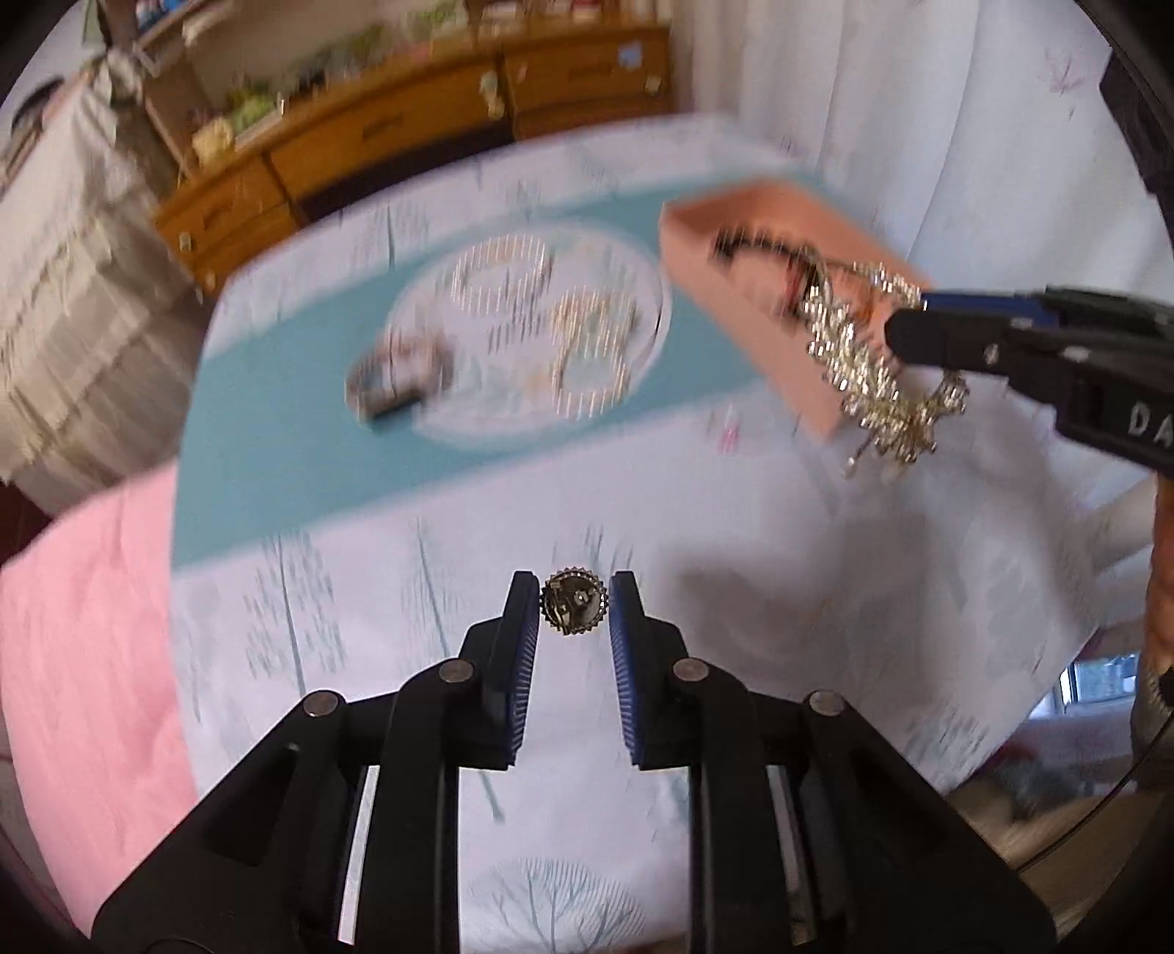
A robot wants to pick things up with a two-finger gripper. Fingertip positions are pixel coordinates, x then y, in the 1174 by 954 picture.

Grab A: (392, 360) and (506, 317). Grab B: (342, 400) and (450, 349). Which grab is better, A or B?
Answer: B

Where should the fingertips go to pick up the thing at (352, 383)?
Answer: [[342, 407], [453, 363]]

